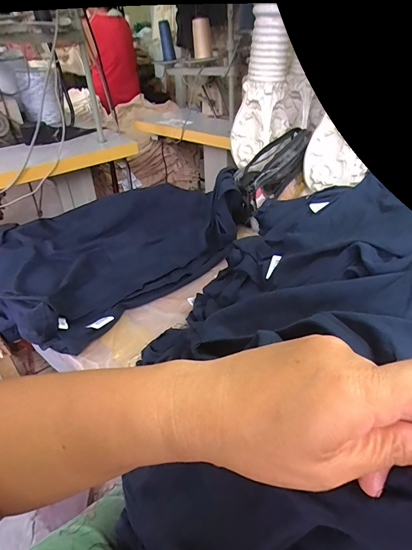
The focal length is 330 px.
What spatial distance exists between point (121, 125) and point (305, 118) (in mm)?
1208

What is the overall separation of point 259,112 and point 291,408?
743 millimetres

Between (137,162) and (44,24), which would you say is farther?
(137,162)

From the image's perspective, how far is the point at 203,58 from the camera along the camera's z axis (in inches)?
39.08

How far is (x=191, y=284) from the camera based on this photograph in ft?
2.035

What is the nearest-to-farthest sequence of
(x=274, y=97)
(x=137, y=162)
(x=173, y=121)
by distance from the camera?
1. (x=274, y=97)
2. (x=173, y=121)
3. (x=137, y=162)

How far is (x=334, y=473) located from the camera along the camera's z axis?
0.436ft

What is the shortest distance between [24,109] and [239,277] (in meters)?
1.097

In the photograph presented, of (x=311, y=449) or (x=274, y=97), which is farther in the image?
(x=274, y=97)

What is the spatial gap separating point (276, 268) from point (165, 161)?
1.293 metres

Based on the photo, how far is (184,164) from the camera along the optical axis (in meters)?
1.641

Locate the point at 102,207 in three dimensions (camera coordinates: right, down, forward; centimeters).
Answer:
(-26.4, -17.1, 83.4)

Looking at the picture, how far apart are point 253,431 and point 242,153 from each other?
2.512ft

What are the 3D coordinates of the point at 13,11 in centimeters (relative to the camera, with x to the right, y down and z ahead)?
(-49.5, -67.6, 84.1)

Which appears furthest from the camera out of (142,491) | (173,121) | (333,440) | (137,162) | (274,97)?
(137,162)

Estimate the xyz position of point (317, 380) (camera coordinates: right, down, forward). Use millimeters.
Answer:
(45, 43, 132)

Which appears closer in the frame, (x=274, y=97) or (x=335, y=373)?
(x=335, y=373)

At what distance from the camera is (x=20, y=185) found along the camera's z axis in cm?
85.9

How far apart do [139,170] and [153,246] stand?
88.6 centimetres

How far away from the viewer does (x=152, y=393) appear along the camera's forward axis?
0.549 feet

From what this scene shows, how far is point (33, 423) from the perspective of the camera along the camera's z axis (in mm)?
186

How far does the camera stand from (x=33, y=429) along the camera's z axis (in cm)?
18.5

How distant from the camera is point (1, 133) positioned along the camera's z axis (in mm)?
933
